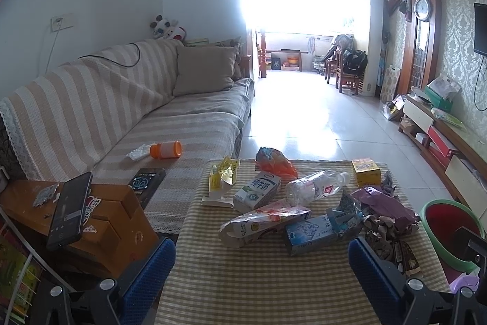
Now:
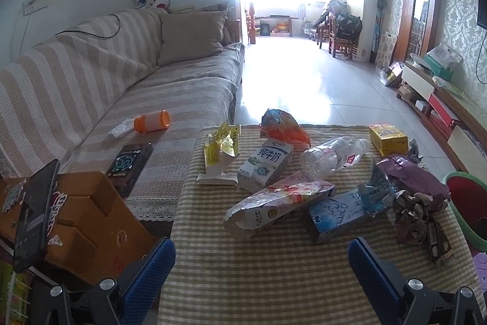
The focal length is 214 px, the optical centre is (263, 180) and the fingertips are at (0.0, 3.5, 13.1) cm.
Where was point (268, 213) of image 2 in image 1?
[251, 227]
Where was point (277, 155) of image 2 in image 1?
[266, 185]
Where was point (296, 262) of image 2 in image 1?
[274, 269]
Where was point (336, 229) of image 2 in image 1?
[307, 244]
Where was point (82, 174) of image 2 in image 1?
[113, 185]
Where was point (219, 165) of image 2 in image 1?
[220, 191]
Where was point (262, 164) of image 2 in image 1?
[253, 191]
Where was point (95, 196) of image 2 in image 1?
[124, 202]
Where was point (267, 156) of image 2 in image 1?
[258, 185]
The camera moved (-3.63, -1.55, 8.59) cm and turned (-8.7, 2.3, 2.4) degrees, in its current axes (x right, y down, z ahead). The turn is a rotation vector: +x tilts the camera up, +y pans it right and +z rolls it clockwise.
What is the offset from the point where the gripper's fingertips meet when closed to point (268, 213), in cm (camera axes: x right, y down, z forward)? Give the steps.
Match in image 1: (251, 227)
Lens distortion: small
With the camera's turn undone = (251, 227) rotated by (8.7, -2.3, -2.4) degrees = (244, 195)
Shift in x = 244 - 268 = -24 px
Pixels from centre = 244 - 263 = -19 px
Depth = (focal length * move right - pixels from centre * move ahead) / shift = (214 * (-3.63) - (-19) * 8.59) / (-24) = (-776.82 - (-163.21)) / (-24) = -613.61 / (-24) = 25.6 cm
Right of the camera = (x - centre x) * depth / focal length = (268 - 263) * 25.6 / 214 = 0.6 cm
Down from the camera = (y - centre y) * depth / focal length = (213 - 180) * 25.6 / 214 = 3.9 cm
Offset = (right, down, depth) - fingertips = (0.6, 3.9, 25.6) - (0.0, 3.5, 13.1) = (0.6, 0.4, 12.5) cm
If I closed now, would that point be between the fingertips? no
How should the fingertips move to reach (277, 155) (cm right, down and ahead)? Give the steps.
Match in image 1: (266, 185)
Lens distortion: small
With the camera's turn undone = (266, 185) rotated by (8.7, -2.3, -2.4) degrees = (257, 152)
Shift in x = 257 - 277 = -20 px
Pixels from centre = 257 - 263 = -6 px
Depth = (focal length * move right - pixels from centre * move ahead) / shift = (214 * (-3.63) - (-6) * 8.59) / (-20) = (-776.82 - (-51.54)) / (-20) = -725.28 / (-20) = 36.3 cm
Right of the camera = (x - centre x) * depth / focal length = (277 - 263) * 36.3 / 214 = 2.4 cm
Down from the camera = (y - centre y) * depth / focal length = (155 - 180) * 36.3 / 214 = -4.2 cm
Offset = (right, down, depth) - fingertips = (2.4, -4.2, 36.3) - (0.0, 3.5, 13.1) = (2.4, -7.7, 23.2) cm
If I closed now, would that point be between the fingertips? no
